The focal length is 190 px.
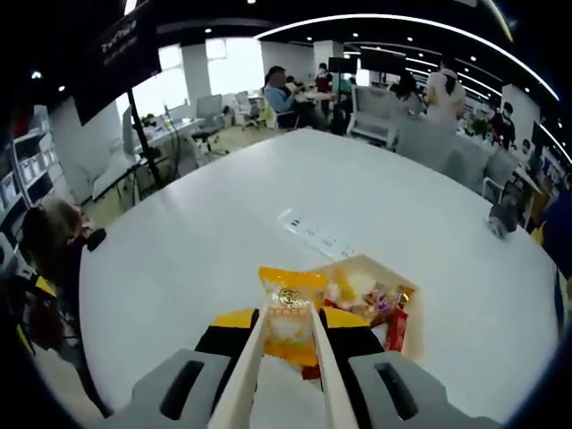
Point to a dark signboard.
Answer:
(121, 54)

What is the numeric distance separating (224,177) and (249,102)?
3.909 meters

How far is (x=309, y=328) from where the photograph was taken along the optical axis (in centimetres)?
10.6

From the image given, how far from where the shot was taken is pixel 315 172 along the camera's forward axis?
0.565 metres

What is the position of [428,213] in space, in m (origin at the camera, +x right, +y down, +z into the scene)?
(0.365, -0.020, 0.399)

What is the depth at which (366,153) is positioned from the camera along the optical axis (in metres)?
0.678

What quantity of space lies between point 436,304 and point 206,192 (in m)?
0.619

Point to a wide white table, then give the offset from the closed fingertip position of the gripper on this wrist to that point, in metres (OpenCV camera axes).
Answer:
[206, 241], offset (-0.186, -0.011, 0.242)

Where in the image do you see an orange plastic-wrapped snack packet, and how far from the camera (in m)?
[286,323], 0.107 m

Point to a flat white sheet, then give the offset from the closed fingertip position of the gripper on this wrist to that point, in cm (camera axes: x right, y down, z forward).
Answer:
(315, 234), offset (4.1, -2.8, 24.3)

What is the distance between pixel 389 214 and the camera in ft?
1.330

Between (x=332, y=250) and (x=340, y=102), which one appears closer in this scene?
(x=332, y=250)

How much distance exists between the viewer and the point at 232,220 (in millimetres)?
417

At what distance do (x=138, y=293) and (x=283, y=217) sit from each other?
35.7 centimetres

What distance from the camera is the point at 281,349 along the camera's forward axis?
0.104 m

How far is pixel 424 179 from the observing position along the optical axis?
0.529m

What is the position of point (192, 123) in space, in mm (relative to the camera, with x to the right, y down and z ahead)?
(-1029, -1033, 1635)

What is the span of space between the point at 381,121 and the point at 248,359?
1.952 meters

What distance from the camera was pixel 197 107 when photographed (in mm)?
2331

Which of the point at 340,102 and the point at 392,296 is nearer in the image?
the point at 392,296

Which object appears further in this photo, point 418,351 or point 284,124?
point 284,124
